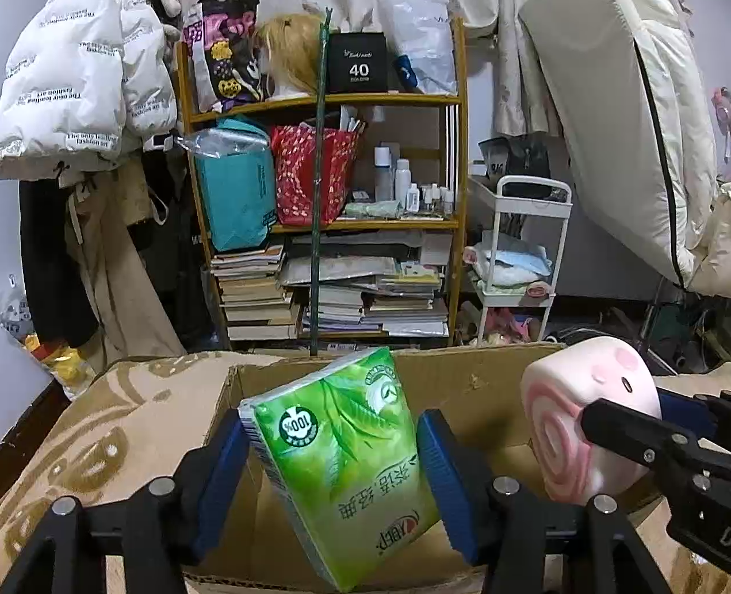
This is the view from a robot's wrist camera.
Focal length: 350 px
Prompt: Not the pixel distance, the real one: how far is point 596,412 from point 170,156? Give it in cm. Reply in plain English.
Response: As the crow flies, point 596,412 to point 170,156 is 112.7 cm.

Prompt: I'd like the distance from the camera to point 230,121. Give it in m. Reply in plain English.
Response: Measured from the camera, point 230,121 is 0.749 m away.

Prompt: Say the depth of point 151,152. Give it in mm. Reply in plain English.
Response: Point 151,152 is at a depth of 820 mm.

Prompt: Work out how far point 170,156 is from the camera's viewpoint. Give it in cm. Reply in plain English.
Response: Seen from the camera, point 170,156 lies at a depth of 88.9 cm.

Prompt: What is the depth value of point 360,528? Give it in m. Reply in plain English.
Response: The z-distance from the camera to point 360,528 is 0.096 m.

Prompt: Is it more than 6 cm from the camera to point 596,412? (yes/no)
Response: yes

